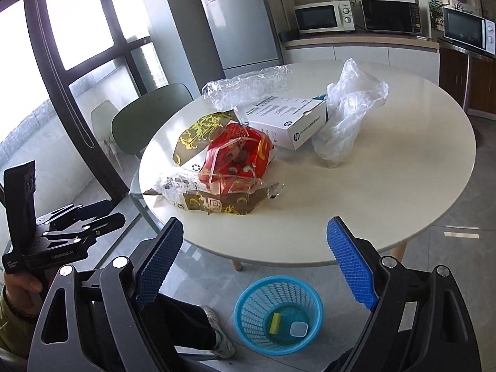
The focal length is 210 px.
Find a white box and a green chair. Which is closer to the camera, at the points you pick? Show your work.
White box: pixel (286, 118), depth ≈ 25.2 cm
Green chair: pixel (145, 122), depth ≈ 105.3 cm
Depths: 25.2 < 105.3
Answer: white box
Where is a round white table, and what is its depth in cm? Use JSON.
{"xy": [411, 153], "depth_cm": 23.9}
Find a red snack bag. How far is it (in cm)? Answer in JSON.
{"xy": [237, 160], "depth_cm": 24.5}
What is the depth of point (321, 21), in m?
1.285
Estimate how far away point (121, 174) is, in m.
1.921
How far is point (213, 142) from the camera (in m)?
0.237
